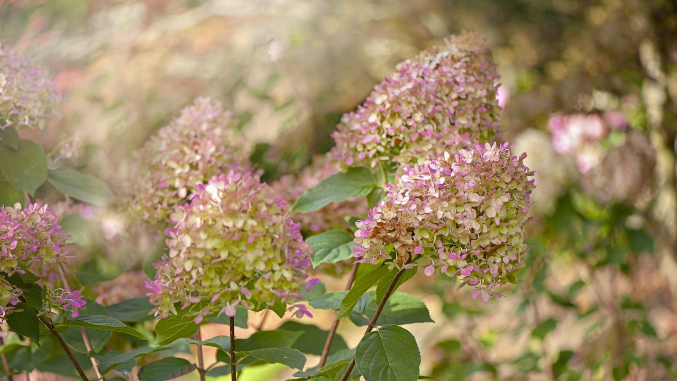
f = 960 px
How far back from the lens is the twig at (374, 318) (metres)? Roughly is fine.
0.83 m
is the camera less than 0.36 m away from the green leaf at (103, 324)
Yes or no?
No
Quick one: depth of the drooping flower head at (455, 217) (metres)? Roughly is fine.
0.78 m
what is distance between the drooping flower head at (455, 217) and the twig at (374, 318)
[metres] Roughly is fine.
0.12 m
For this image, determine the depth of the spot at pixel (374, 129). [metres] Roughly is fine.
0.94 m
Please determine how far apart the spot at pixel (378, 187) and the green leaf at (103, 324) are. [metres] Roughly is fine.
0.31 m
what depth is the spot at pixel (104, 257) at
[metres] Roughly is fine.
1.07 m
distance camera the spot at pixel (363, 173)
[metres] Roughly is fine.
0.98 m
